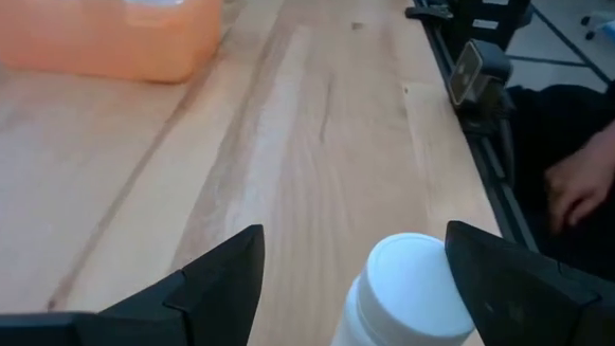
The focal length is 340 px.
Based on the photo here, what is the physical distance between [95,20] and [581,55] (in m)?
2.914

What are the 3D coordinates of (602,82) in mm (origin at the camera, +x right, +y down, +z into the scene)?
(1805, -557, 1999)

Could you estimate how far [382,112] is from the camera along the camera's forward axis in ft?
0.928

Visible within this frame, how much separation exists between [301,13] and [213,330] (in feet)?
1.398

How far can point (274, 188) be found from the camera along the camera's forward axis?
0.218m

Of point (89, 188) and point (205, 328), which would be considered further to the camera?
point (89, 188)

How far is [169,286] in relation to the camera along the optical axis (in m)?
0.068

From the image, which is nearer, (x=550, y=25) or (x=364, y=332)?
(x=364, y=332)

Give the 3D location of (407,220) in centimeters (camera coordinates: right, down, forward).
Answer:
(6.1, 2.9, 20.6)

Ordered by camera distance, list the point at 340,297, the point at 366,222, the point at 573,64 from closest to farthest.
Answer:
1. the point at 340,297
2. the point at 366,222
3. the point at 573,64

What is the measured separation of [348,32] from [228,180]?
0.261 meters

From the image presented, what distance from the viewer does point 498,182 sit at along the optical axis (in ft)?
0.759

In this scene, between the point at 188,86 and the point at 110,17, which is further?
the point at 188,86

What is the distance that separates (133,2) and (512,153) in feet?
0.964

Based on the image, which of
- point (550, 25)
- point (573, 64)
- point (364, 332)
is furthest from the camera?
point (550, 25)

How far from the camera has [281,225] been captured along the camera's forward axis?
19.9 cm

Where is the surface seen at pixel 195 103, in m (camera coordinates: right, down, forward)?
(-0.089, -0.056, 0.277)

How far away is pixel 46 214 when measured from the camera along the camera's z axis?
0.640 feet

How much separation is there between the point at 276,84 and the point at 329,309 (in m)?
0.204

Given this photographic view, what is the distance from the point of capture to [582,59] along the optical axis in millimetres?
2228

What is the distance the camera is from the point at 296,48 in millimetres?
357

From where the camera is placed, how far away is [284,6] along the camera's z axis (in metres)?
0.438

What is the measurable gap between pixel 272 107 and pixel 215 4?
12.2cm
